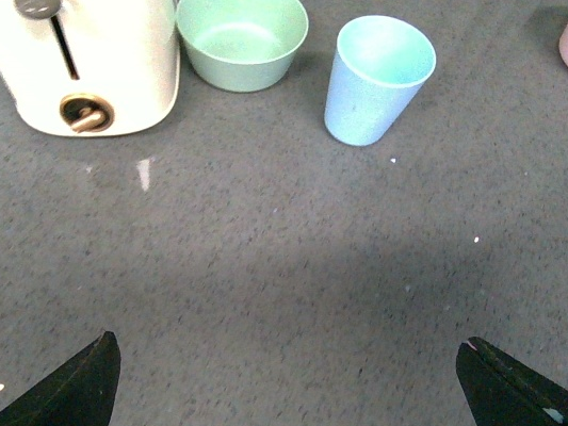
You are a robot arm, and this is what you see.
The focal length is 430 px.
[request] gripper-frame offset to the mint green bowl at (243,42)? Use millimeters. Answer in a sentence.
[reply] To bring the fingertips to the mint green bowl, the gripper must move 11mm to the left, 47mm up and 398mm forward.
